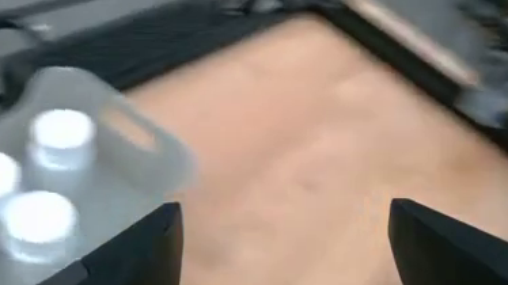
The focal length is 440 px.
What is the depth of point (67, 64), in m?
0.83
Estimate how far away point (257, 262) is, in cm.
37.3
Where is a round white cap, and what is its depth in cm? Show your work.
Location: (63, 126)
Opposite edges: (30, 139), (93, 139)
Span in pixels = 93 - 30 = 63 px
Physical span ~ 4.1 cm
Depth = focal length * physical span / span in pixels = 440 * 4.1 / 63 = 28.6 cm
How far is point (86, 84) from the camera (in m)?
0.34
